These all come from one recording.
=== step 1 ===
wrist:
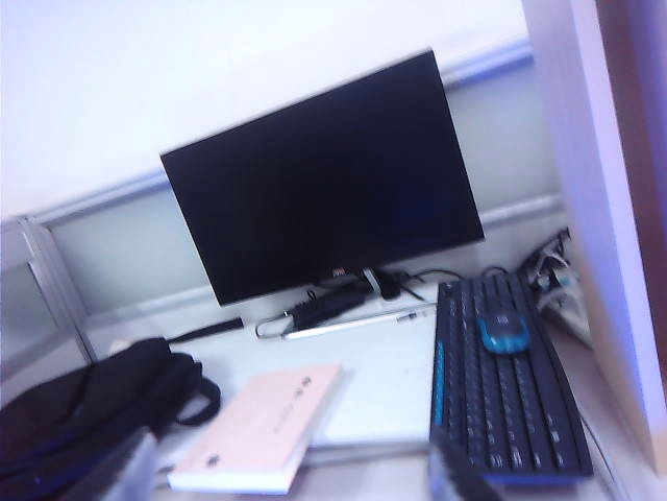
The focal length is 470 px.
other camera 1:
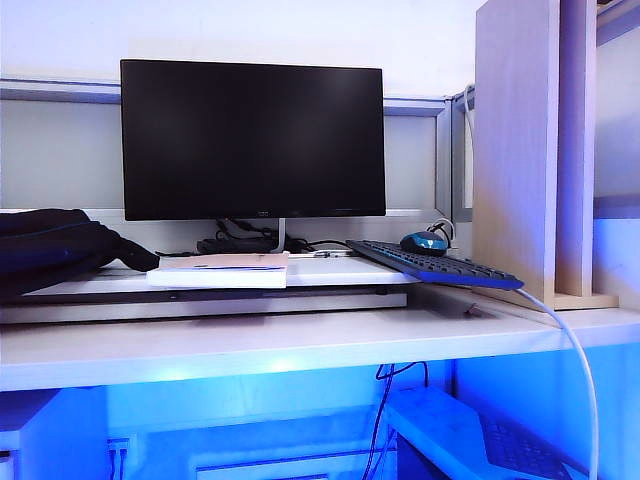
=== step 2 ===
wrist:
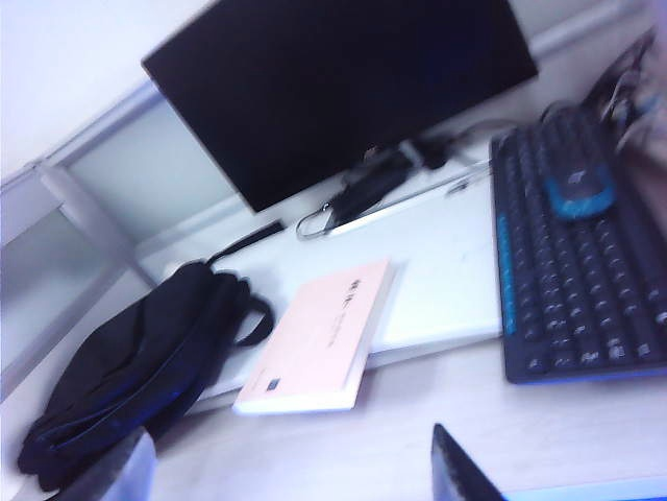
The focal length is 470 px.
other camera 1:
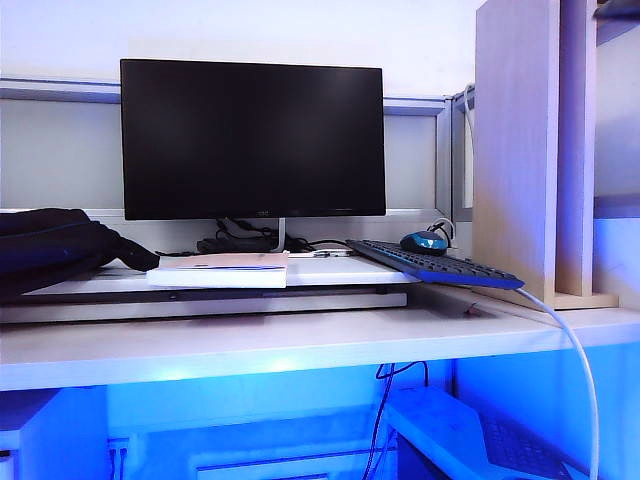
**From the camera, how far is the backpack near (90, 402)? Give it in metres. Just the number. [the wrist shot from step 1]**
0.731

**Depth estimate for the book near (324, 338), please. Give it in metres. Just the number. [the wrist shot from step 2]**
0.555

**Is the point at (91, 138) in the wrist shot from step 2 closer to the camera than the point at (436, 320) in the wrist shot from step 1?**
nope

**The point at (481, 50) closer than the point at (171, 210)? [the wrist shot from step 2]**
yep

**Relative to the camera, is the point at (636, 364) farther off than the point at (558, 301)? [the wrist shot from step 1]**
nope

